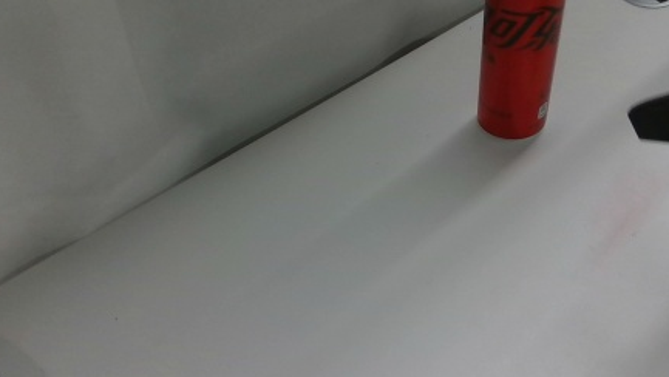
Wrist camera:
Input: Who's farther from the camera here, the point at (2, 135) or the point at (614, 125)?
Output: The point at (614, 125)
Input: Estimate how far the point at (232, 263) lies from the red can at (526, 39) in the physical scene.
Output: 253 mm
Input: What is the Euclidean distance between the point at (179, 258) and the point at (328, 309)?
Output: 117 mm
